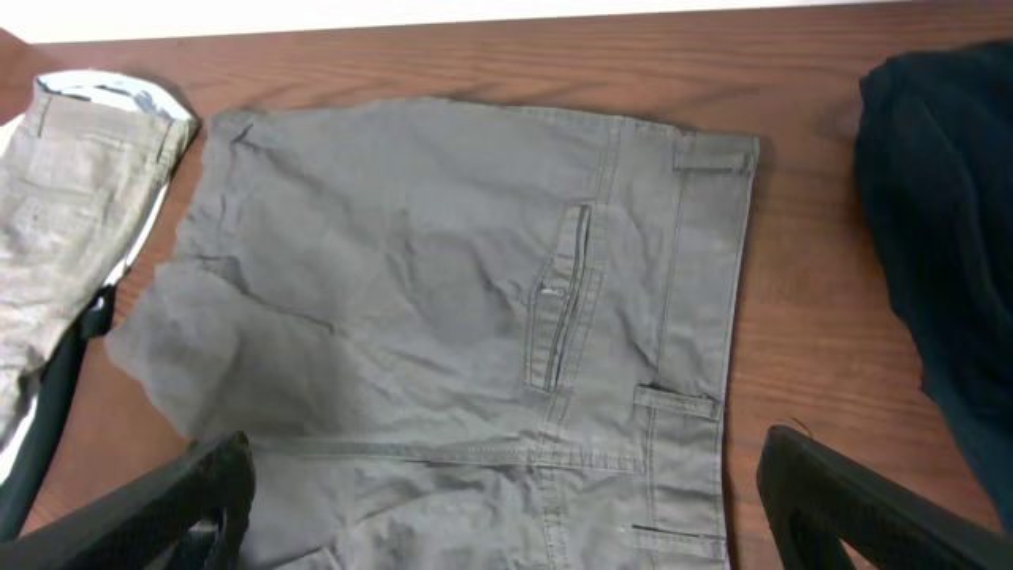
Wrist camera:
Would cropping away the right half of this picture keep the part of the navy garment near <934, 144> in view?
no
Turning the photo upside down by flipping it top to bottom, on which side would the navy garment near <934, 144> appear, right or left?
right
